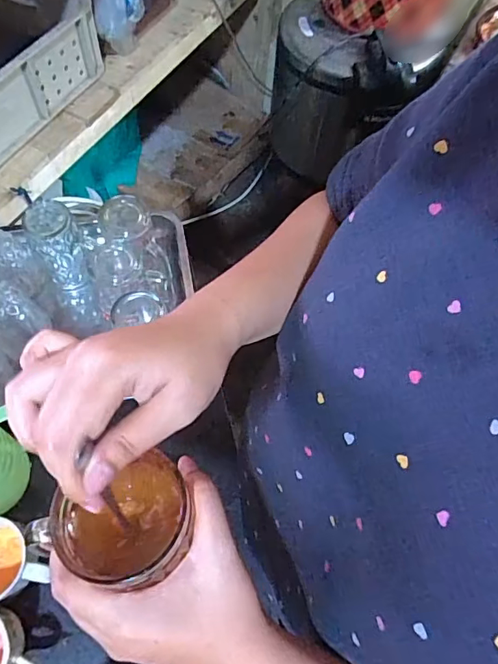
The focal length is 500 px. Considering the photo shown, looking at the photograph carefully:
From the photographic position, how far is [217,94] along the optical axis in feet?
5.327

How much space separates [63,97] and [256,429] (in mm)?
779

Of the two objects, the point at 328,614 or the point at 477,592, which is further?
the point at 328,614

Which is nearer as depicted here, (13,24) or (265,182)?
(13,24)

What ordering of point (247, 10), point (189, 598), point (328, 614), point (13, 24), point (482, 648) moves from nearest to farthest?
point (482, 648) → point (189, 598) → point (328, 614) → point (13, 24) → point (247, 10)

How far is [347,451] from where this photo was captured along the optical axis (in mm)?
272

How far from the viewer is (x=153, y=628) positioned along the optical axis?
0.275 metres

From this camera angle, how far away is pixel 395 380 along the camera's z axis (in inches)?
9.76

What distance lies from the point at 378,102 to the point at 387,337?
93.0cm

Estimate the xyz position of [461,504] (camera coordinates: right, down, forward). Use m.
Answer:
(0.091, 0.073, 0.222)

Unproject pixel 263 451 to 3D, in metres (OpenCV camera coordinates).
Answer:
(0.011, 0.091, 0.388)

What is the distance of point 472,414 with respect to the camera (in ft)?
0.725

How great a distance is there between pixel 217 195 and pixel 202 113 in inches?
13.43

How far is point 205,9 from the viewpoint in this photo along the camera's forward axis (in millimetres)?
1053

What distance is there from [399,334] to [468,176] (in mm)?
80

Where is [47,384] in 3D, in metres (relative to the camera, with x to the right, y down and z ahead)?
(-0.106, 0.027, 0.258)

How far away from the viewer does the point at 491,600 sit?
0.208 meters

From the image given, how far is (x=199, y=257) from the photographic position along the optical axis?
1505mm

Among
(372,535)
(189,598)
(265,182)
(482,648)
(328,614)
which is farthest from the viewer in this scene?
(265,182)

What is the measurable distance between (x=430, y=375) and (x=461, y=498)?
0.174ft

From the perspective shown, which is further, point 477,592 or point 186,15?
point 186,15

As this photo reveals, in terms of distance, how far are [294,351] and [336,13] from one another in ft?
3.340

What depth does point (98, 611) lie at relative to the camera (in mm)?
270
